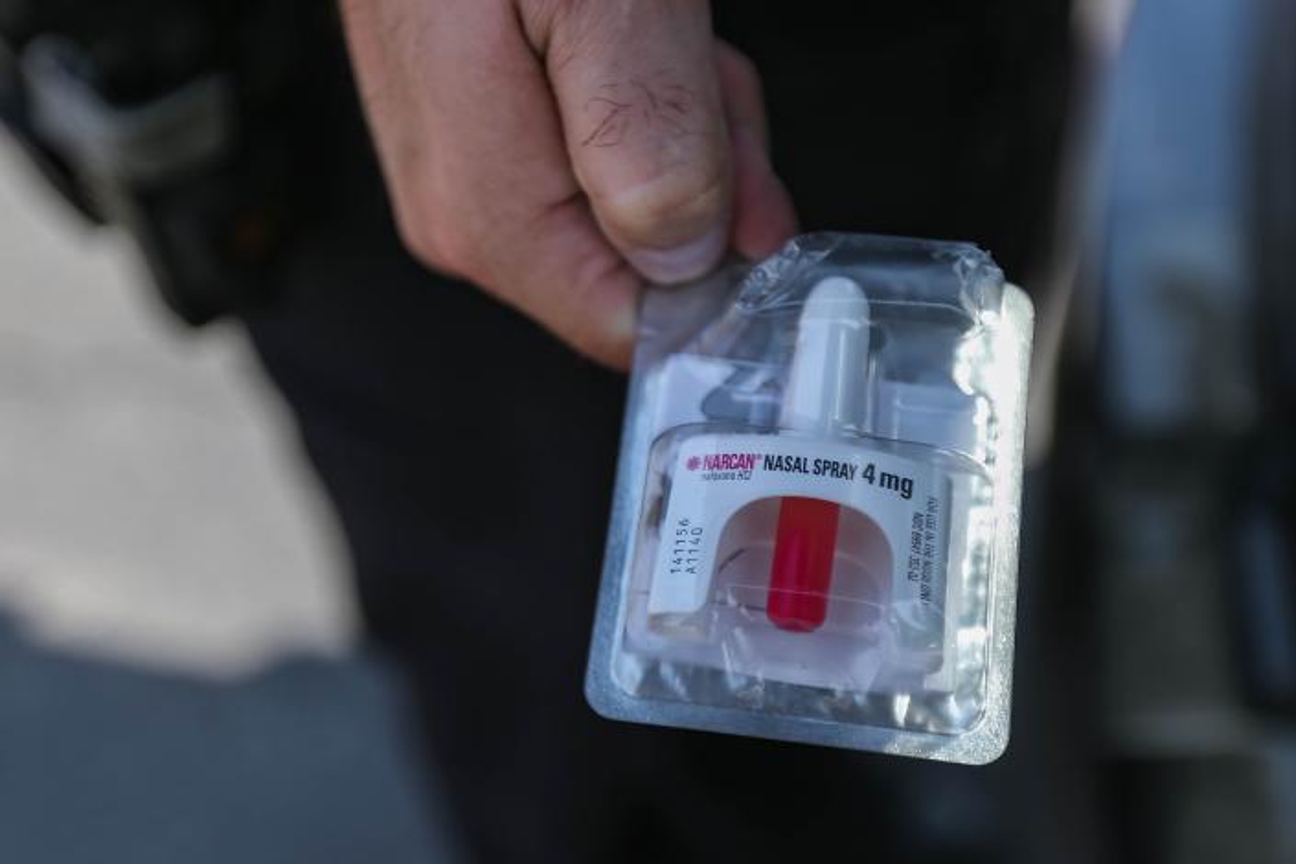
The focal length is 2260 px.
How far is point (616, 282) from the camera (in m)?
0.404
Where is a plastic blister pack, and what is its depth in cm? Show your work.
Pixel: (822, 502)
Opposite edges: (774, 738), (877, 238)
Size in pixels = sqrt((877 - 774)^2 + (738 - 238)^2) = 510 px
Physical size: about 8.8 cm
Distance from the camera = focal length * physical size / size in pixels = 2260 * 8.8 / 510 = 39.0 cm
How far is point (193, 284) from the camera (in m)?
0.521
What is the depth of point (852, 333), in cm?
39.2
